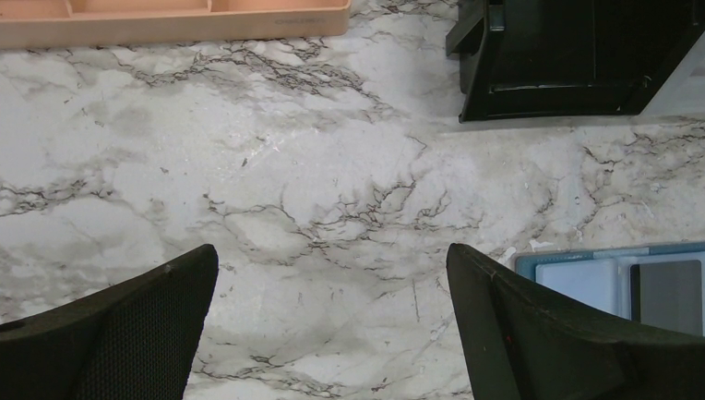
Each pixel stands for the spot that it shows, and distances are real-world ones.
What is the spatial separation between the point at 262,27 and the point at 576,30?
21.9cm

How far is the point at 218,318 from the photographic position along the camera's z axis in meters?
0.283

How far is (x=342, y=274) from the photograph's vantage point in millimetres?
286

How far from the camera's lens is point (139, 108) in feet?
0.896

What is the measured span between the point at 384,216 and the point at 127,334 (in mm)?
212

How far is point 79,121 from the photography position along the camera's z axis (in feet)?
0.890

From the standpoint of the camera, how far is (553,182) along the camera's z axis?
0.955ft

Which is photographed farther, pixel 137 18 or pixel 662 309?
pixel 662 309

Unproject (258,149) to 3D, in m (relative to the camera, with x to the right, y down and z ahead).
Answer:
(-0.065, -0.035, 0.279)

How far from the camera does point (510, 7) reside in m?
0.281

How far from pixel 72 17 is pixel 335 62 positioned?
159 mm

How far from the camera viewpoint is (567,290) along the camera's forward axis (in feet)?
0.939

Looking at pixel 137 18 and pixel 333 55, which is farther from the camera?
pixel 333 55

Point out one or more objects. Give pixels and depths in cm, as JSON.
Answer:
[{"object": "card", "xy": [667, 295], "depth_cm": 28.9}]

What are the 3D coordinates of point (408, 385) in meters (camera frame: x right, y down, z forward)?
(0.041, 0.137, 0.293)

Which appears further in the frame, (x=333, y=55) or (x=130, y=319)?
(x=333, y=55)

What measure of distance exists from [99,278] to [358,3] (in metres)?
0.264

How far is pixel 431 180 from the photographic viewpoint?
286mm
